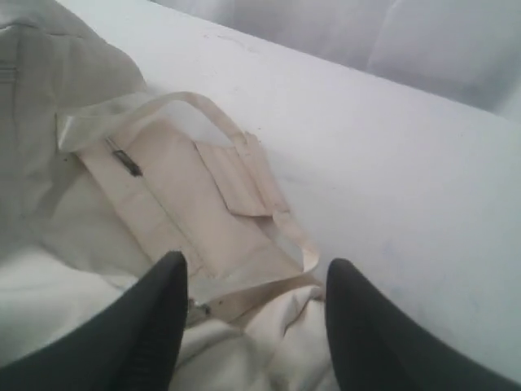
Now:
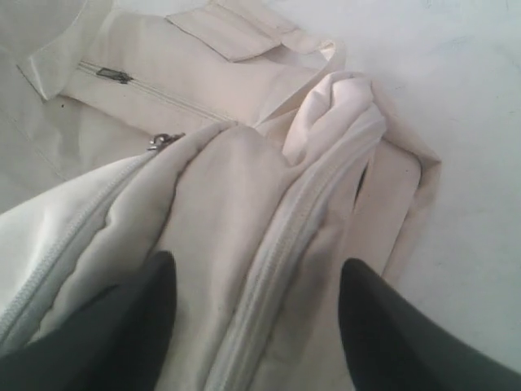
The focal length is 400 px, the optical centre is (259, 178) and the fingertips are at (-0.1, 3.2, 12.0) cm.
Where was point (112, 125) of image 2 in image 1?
[99, 201]
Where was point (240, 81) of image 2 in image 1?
[229, 234]
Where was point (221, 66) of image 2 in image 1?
[220, 211]
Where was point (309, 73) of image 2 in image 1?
[288, 264]
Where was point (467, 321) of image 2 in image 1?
out of view
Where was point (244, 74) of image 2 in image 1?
[234, 230]
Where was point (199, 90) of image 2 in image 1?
[193, 221]
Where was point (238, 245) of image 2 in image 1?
out of view
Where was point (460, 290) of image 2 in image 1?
out of view
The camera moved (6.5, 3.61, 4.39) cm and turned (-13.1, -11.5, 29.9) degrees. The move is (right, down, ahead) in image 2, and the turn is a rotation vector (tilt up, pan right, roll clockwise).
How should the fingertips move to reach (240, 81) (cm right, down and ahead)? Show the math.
In image 1: (229, 234)
Lens distortion: small
With the camera's turn undone = (229, 234) rotated by (13.1, 11.5, -29.9) degrees = (315, 133)
Shift in x = 315 - 240 = 75 px
Pixels from centre = 315 - 259 = 56 px
Depth = (focal length · move right - pixels from centre · move ahead) / shift = (400 · 6.5 - 56 · 4.39) / 75 = (2600 - 245.84) / 75 = 2354.16 / 75 = 31.4 cm
Right of the camera = (x - centre x) · depth / focal length = (240 - 259) · 31.4 / 400 = -1.5 cm
Down from the camera = (y - centre y) · depth / focal length = (81 - 178) · 31.4 / 400 = -7.6 cm
Offset = (right, down, depth) - fingertips = (-1.5, -7.6, 31.4) - (-0.1, 3.2, 12.0) = (-1.4, -10.8, 19.4) cm
Between the fingers? no
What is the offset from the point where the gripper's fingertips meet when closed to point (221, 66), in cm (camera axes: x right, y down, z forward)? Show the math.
In image 1: (220, 211)
Lens distortion: small
With the camera's turn undone = (220, 211) rotated by (13.1, 11.5, -29.9) degrees = (295, 117)
Shift in x = 295 - 221 = 74 px
Pixels from centre = 295 - 259 = 36 px
Depth = (focal length · move right - pixels from centre · move ahead) / shift = (400 · 6.5 - 36 · 4.39) / 74 = (2600 - 158.04) / 74 = 2441.96 / 74 = 33.0 cm
Right of the camera = (x - centre x) · depth / focal length = (221 - 259) · 33.0 / 400 = -3.1 cm
Down from the camera = (y - centre y) · depth / focal length = (66 - 178) · 33.0 / 400 = -9.2 cm
Offset = (right, down, depth) - fingertips = (-3.1, -9.2, 33.0) - (-0.1, 3.2, 12.0) = (-3.0, -12.4, 21.0) cm
Between the fingers? no
